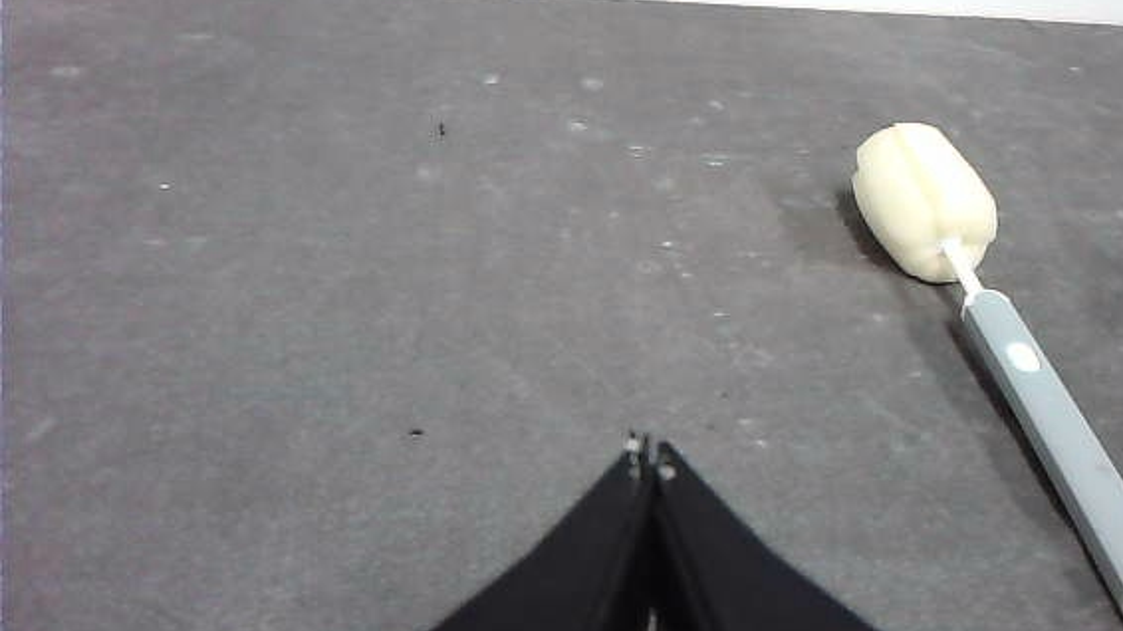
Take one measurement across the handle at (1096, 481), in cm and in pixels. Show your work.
Physical size ≈ 1.9 cm
Edges: (1064, 499), (1114, 471)
Apparent size = √((1114 − 1064)² + (499 − 471)²) = 57 px
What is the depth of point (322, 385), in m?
0.31
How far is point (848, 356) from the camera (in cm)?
35.6
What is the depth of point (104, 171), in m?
0.42
